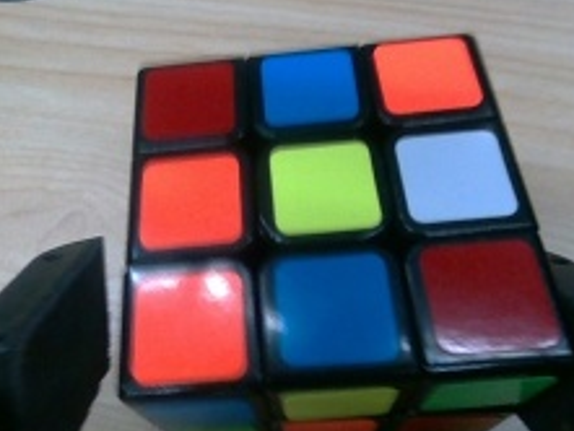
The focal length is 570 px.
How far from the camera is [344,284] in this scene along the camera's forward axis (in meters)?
0.064

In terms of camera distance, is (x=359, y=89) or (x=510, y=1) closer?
(x=359, y=89)

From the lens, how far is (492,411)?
0.074m

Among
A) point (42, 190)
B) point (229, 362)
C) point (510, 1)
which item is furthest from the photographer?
point (510, 1)

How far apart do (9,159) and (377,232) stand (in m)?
0.129

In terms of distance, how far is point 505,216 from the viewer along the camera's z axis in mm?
69

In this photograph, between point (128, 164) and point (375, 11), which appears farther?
point (375, 11)

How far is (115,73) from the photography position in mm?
172

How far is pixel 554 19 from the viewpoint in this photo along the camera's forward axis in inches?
6.90

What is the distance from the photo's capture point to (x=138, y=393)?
59mm

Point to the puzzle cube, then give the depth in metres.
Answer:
[331, 253], 0.067 metres

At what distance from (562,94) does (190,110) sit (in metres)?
0.121

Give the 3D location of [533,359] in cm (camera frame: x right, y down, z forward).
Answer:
(2.6, 1.5, 6.1)

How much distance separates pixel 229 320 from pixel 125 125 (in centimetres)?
11.3

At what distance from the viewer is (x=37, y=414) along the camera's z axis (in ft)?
0.211

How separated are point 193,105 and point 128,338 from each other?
0.034 meters

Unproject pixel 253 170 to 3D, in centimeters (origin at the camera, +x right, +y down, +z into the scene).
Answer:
(-0.4, -0.6, 7.3)

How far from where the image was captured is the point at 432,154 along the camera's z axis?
0.073m
